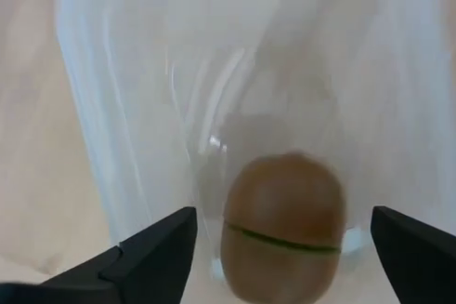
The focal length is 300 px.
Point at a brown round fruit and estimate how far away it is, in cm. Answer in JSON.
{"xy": [280, 231], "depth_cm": 11.0}
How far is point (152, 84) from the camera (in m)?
0.15
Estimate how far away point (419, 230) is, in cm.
8.4
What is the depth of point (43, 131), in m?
0.15
